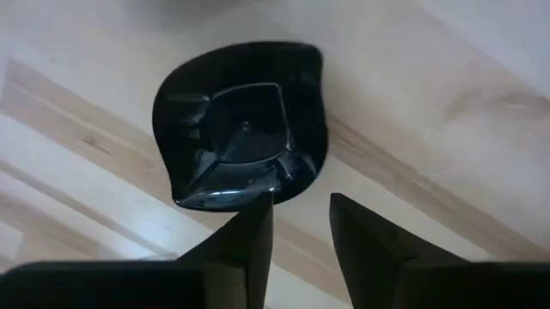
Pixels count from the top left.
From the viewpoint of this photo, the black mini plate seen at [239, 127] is 139 millimetres away.
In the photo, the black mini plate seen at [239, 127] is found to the left of the gripper.
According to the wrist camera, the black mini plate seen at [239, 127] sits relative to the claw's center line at 20 millimetres up.
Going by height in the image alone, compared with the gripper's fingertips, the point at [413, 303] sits lower.
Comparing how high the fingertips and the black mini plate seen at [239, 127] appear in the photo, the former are lower.
